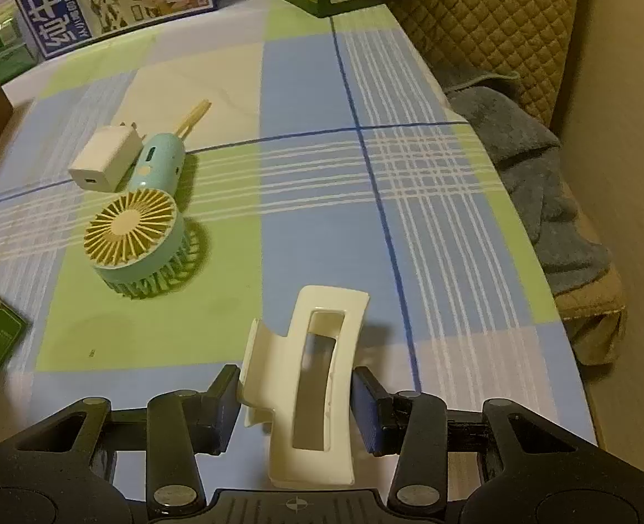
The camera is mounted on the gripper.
[request] What's the camera's distance to pixel 347,80?
[reply] approx. 13.7 inches
[request] between pixel 615,208 and pixel 357,97 which is further from camera
[reply] pixel 615,208
[request] whether pixel 605,320 is farther from the viewer than pixel 25,235
[reply] yes
